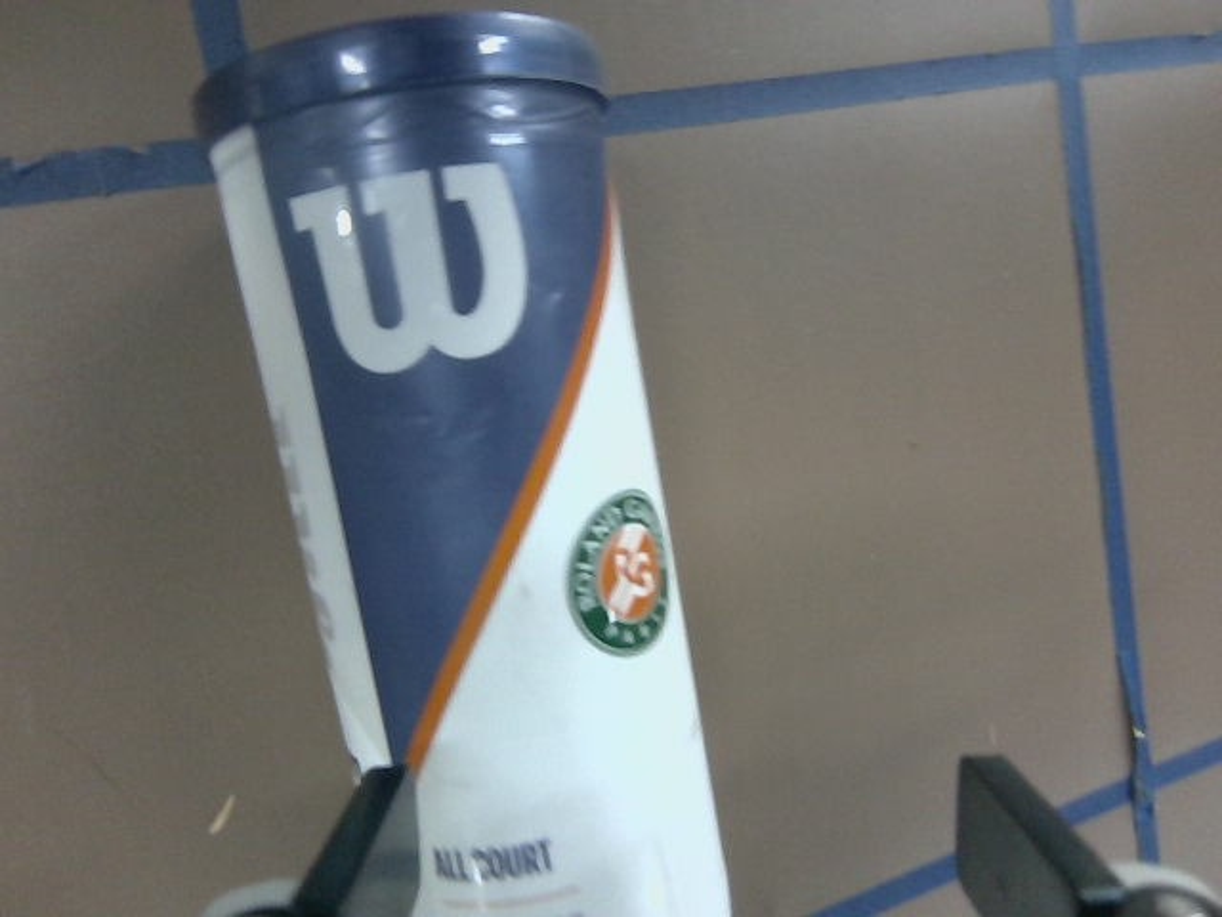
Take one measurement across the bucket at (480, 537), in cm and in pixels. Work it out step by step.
Actual size ≈ 7.0 cm
Opposite edges: (288, 499), (656, 456)
Apparent size = √((656 - 288)² + (499 - 456)²) = 371 px
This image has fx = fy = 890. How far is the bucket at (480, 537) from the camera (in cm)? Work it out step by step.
Depth = focal length × actual size / apparent size = 890 × 7.0 / 371 = 16.8 cm
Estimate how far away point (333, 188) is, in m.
0.145
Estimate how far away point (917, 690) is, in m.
0.285
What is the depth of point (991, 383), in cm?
28.4
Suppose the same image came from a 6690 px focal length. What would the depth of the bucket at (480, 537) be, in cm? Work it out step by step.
Depth = focal length × actual size / apparent size = 6690 × 7.0 / 371 = 126.2 cm
